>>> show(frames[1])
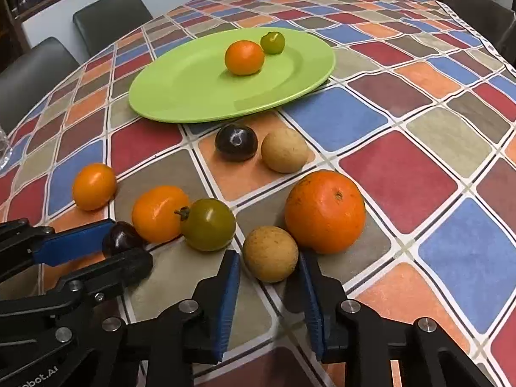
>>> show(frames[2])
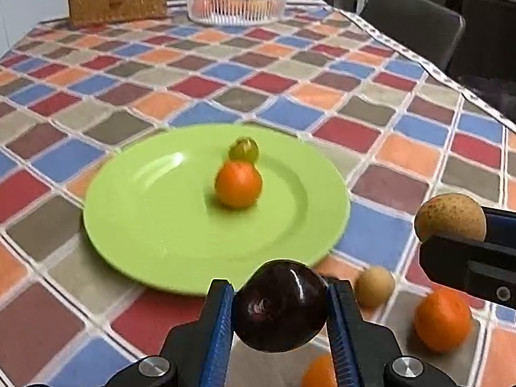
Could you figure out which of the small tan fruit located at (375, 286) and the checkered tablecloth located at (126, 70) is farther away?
The checkered tablecloth.
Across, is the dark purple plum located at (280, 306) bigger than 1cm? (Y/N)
Y.
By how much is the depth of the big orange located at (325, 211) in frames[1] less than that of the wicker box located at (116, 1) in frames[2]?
74.3cm.
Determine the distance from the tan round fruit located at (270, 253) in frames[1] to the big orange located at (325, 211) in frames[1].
About 3.1cm.
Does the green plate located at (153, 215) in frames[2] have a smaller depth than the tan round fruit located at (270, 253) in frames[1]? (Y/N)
N.
